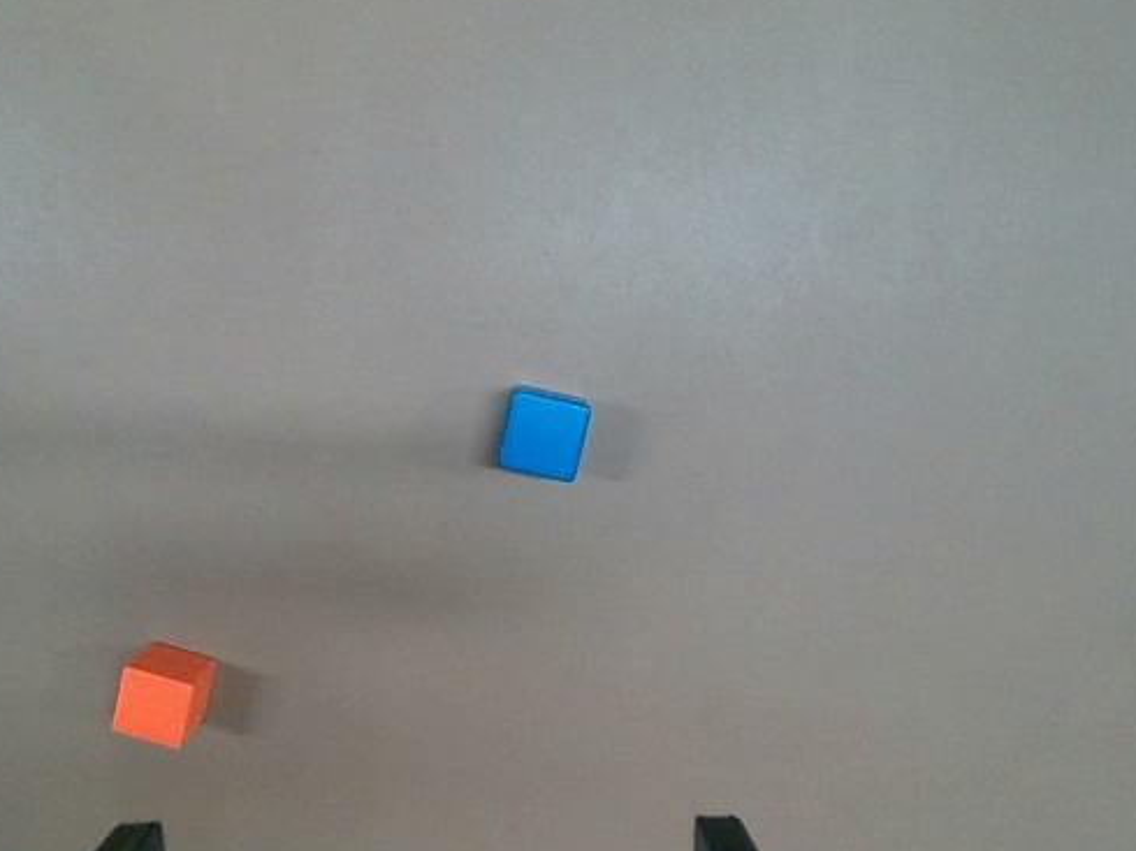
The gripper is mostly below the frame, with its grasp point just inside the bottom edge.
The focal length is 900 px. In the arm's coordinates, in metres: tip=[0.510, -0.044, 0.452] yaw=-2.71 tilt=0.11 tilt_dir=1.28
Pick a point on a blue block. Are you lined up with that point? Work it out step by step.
Blue block: at (543, 444)
Going straight down, the gripper lands at: (514, 472)
Error right in the picture ≈ 0.019 m
Error up in the picture ≈ 0.019 m
Picture right, in the arm's axes = (cos(yaw), sin(yaw)) = (cos(-2.71), sin(-2.71)) = (-0.908, -0.418)
Picture up, in the arm's axes = (-sin(yaw), cos(yaw)) = (0.418, -0.908)
Move = error right × picture right + error up × picture up = 0.019 × (-0.908, -0.418) + 0.019 × (0.418, -0.908) = (-0.009, -0.025) m
New position = tip + move = (0.510, -0.044) + (-0.009, -0.025) = (0.501, -0.069) m
Distance to move = √((-0.009)² + (-0.025)²) = 0.027 m
Lined up (within 0.02 m)? 0.027 ≥ 0.02, so no
